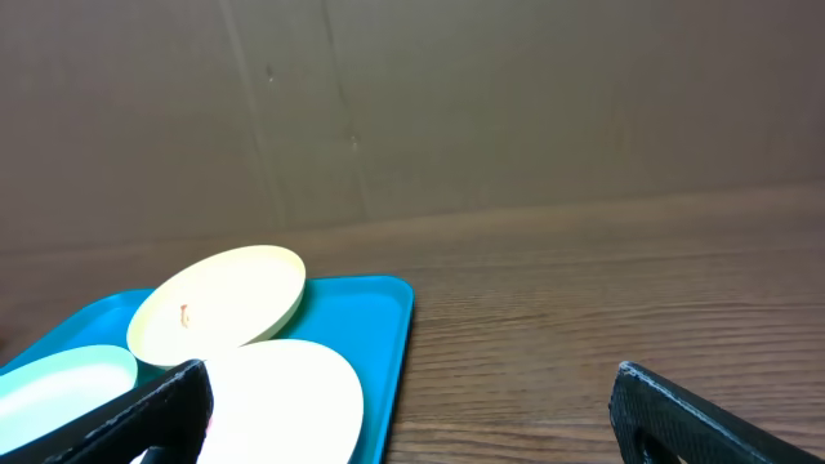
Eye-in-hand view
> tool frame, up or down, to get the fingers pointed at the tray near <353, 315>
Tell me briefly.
It's down.
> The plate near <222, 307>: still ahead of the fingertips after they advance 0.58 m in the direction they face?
no
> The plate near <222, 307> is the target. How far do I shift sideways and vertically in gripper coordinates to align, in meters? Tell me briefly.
Shift 0.21 m left and 0.20 m down.
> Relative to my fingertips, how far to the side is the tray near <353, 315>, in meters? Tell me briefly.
Something like 0.06 m left.
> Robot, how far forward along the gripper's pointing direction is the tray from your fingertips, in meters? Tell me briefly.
Looks like 0.28 m.
